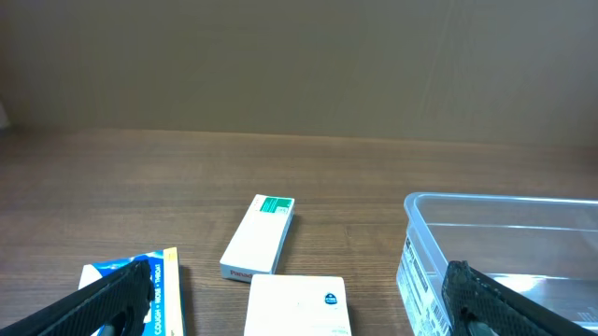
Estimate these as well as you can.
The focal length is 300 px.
Estimate from the photo: is the container at (x=524, y=238) within 20 cm of the gripper's fingertips in a straight line?
[A] Yes [B] No
[B] No
Is the robot hand farther right than the white box at (x=252, y=253)?
[A] No [B] Yes
[B] Yes
